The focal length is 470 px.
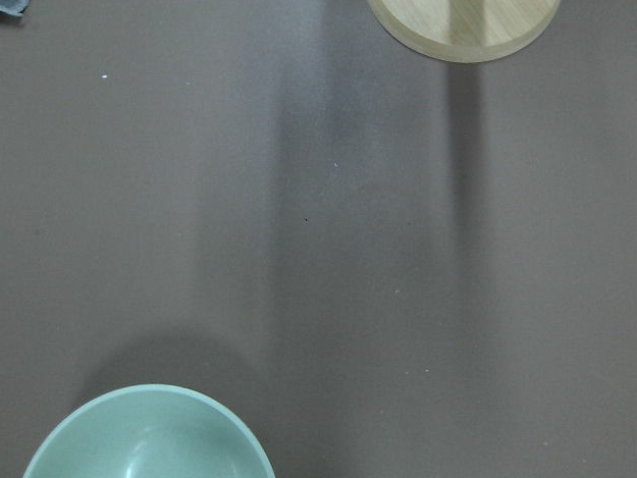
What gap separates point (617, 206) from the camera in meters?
0.320

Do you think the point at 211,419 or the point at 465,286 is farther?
the point at 465,286

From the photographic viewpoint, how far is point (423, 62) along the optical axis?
345 millimetres

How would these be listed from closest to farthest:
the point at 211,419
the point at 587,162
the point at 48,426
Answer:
the point at 211,419 → the point at 48,426 → the point at 587,162

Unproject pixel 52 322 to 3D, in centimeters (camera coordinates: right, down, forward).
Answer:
(-17.5, 5.5, 30.9)

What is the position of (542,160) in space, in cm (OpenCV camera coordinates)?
(15.6, -5.5, 32.7)

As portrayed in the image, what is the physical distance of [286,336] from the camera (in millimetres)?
306

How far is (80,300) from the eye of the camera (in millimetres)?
312

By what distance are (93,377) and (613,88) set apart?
1.342 ft

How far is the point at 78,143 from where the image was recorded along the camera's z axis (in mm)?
335

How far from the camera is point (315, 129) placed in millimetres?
335

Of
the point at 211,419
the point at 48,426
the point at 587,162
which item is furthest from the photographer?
the point at 587,162

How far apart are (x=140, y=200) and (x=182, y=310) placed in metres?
0.083

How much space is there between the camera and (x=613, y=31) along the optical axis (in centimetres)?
34.8

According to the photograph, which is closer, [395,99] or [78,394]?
[78,394]

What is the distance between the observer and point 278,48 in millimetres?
348

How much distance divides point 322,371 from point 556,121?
23.8cm

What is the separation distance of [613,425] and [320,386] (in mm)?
183

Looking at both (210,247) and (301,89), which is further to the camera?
(301,89)

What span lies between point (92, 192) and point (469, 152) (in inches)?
10.39

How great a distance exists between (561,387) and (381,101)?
22.5cm

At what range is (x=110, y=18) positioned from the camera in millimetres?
355

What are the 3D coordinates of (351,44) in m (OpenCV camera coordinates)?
(0.024, -0.144, 0.348)
